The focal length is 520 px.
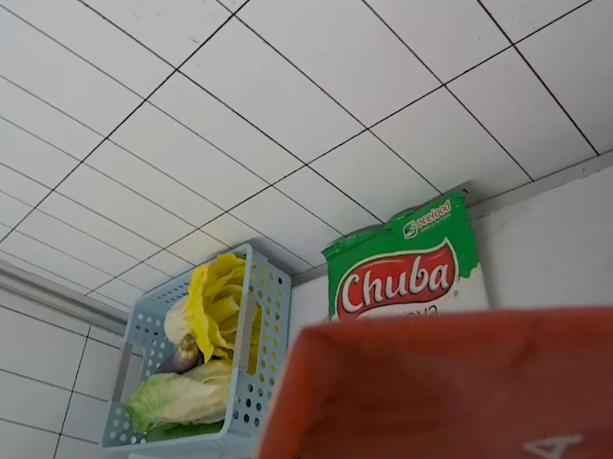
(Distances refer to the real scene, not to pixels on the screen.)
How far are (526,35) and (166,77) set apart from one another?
0.285 metres

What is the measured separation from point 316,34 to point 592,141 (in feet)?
0.835

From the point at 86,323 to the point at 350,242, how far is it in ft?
1.692

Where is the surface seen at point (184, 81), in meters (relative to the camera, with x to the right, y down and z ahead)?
(-0.108, -0.121, 0.436)

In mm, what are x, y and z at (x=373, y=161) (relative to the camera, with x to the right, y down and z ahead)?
(62, -63, 508)

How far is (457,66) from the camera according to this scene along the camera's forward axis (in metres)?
0.407

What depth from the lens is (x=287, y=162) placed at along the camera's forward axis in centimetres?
51.8

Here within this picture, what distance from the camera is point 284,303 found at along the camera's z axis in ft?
2.135

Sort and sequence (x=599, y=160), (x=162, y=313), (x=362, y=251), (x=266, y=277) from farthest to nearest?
1. (x=162, y=313)
2. (x=266, y=277)
3. (x=362, y=251)
4. (x=599, y=160)

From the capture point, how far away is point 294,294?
0.672m

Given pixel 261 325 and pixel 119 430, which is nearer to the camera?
pixel 261 325

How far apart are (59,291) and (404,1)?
69.8cm

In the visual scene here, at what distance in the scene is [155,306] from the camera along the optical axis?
0.792 m

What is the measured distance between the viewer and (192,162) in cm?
53.1

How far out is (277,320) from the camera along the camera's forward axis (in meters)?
0.631

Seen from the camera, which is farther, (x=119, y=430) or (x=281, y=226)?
(x=119, y=430)

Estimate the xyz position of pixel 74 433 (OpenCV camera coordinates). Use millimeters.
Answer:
(-363, 294, 795)

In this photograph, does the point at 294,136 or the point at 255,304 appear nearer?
the point at 294,136

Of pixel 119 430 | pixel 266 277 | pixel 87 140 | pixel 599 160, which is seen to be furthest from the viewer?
pixel 119 430

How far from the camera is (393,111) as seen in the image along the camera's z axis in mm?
451

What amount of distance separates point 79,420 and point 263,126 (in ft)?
1.924

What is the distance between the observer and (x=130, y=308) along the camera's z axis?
0.867 metres

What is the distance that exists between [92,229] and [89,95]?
0.248 meters
